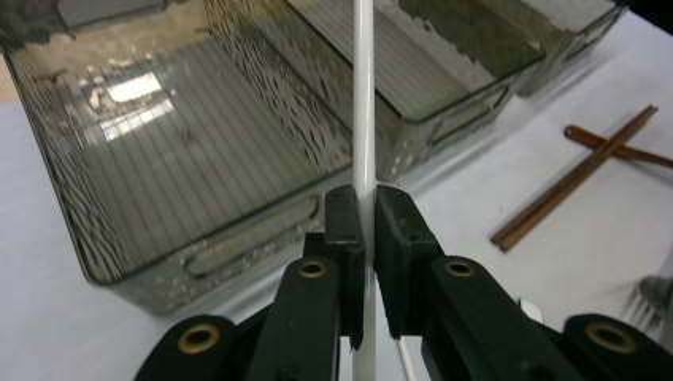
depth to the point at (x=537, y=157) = 31.9 cm
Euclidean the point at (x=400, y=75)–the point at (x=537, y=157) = 15.3 cm
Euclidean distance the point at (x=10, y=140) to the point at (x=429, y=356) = 35.2 cm
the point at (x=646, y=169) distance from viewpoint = 32.7 cm
